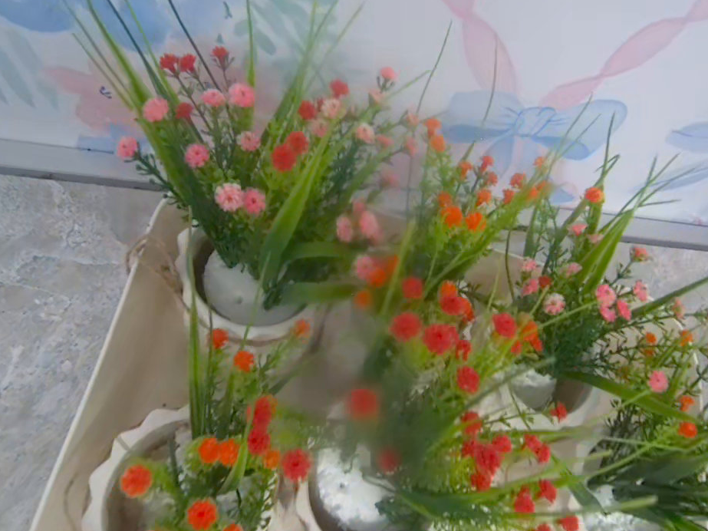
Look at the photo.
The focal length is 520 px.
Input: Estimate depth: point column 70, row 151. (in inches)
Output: It's 16.0 inches away.
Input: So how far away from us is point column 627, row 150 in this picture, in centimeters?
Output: 42.6 centimeters, roughly.
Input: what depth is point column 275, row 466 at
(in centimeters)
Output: Maybe 18.1 centimeters.
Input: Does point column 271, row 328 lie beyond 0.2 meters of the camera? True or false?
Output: true
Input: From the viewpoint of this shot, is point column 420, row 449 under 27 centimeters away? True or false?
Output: true
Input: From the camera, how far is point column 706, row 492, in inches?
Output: It's about 9.2 inches away.
